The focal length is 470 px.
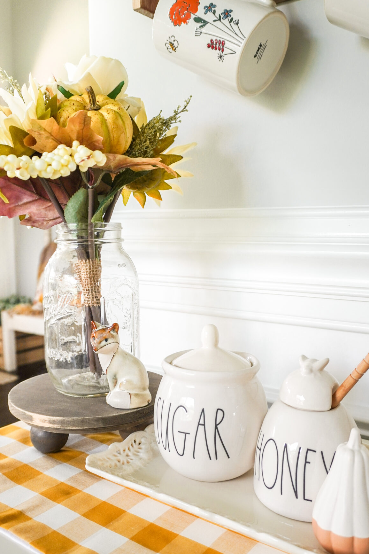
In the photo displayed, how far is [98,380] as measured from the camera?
674 mm

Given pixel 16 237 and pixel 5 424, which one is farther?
pixel 16 237

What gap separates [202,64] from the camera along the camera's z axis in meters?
0.64

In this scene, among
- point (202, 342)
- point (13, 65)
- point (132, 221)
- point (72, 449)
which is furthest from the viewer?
point (13, 65)

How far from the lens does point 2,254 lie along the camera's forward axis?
3.55 metres

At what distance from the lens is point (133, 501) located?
1.67 ft

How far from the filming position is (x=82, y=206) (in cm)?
64

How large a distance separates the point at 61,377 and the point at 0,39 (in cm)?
351

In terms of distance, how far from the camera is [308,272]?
688mm

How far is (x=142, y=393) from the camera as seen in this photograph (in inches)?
23.8

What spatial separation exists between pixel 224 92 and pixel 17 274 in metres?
3.20

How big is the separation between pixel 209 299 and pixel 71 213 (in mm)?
283

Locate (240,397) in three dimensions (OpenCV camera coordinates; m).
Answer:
(0.06, 0.13, 0.50)

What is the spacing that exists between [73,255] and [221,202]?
262 mm

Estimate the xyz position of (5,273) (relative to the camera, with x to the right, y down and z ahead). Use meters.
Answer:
(-1.37, -0.03, 3.58)

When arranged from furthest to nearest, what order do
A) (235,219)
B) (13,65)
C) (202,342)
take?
(13,65) → (235,219) → (202,342)

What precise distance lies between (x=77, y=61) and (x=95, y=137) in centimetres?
290

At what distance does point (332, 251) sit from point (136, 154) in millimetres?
300

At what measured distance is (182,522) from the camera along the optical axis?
470 millimetres

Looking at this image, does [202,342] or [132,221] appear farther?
[132,221]

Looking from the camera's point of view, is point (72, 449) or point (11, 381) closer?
point (72, 449)

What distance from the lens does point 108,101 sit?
61 centimetres

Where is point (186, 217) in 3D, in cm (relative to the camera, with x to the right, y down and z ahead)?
(0, -10, 82)
